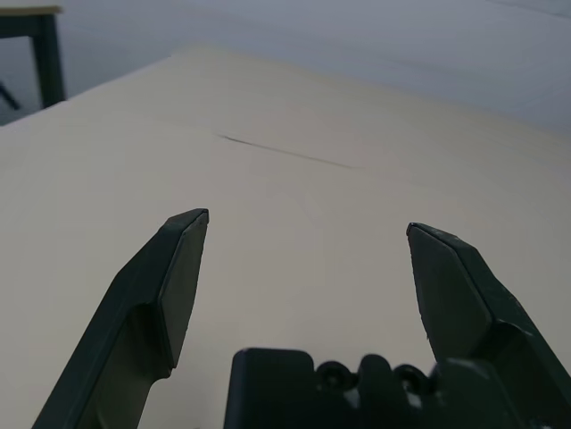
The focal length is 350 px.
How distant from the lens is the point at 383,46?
0.826 meters

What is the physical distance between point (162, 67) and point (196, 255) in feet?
2.154

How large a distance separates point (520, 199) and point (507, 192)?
1.6 cm

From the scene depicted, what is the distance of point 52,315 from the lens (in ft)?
0.582

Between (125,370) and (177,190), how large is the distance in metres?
0.240

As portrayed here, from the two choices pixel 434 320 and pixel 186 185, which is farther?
pixel 186 185

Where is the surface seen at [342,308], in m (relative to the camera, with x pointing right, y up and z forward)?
(0.035, -0.056, 0.216)

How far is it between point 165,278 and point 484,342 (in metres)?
0.075

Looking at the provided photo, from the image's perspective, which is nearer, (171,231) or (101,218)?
(171,231)

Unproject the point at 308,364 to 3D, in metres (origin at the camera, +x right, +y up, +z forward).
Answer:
(0.004, -0.026, 0.062)

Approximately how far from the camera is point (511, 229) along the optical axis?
0.332m

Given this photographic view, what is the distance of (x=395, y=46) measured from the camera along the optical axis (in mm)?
821

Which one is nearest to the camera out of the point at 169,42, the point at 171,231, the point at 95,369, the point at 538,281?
the point at 95,369

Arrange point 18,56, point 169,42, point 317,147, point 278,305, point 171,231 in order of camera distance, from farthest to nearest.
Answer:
point 18,56 → point 169,42 → point 317,147 → point 278,305 → point 171,231

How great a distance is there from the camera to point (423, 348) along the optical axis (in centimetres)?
19.9

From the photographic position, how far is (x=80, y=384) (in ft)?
0.201

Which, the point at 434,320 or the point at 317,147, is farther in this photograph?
the point at 317,147

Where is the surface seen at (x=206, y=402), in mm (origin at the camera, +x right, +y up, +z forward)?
(-34, -82, 155)

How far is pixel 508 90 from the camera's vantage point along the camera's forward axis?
2.680 feet

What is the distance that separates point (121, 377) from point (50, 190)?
254 millimetres

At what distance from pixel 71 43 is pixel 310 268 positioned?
1.182 m

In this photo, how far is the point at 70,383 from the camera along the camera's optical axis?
0.201 ft

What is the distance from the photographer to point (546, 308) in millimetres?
243
